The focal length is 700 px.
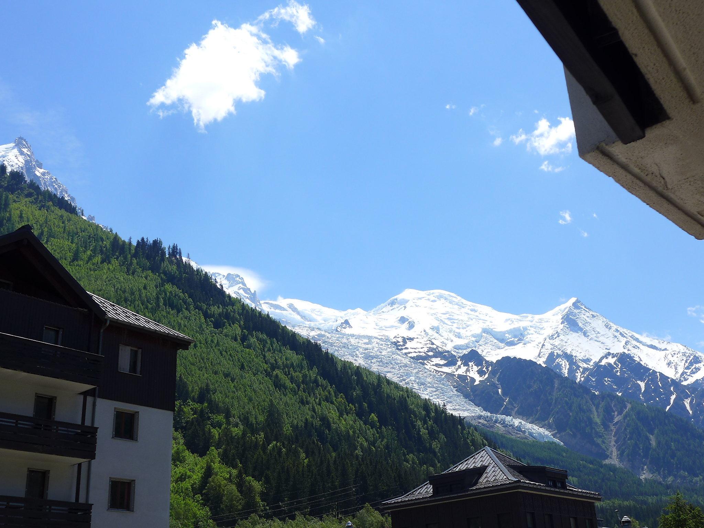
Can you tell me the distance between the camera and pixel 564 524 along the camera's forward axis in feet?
197

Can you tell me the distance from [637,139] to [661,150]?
273 mm

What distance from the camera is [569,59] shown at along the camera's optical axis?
3.74 metres

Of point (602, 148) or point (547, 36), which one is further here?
point (602, 148)

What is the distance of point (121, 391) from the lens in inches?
1532

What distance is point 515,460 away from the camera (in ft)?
226

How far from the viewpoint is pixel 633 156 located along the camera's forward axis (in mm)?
4406

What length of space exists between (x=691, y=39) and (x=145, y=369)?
4022 cm

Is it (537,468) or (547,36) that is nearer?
(547,36)

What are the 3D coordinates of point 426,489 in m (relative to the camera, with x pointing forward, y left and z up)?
(63.84, -6.75, -20.52)

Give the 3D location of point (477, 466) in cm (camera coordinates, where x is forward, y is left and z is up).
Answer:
(6278, -1125, -1818)

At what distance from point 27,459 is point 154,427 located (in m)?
7.94

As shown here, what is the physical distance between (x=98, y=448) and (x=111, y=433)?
1.06m

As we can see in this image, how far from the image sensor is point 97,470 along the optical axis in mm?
36219

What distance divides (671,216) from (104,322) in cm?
3713

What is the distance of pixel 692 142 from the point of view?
434 centimetres

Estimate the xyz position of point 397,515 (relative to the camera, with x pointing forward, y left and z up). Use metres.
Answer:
(63.06, -4.07, -22.59)

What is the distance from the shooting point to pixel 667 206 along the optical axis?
5066mm

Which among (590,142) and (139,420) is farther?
(139,420)

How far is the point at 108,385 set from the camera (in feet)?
126

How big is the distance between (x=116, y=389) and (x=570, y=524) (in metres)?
41.8

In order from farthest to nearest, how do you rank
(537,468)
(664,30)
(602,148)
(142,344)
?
(537,468) → (142,344) → (602,148) → (664,30)

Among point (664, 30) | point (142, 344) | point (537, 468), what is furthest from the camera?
point (537, 468)
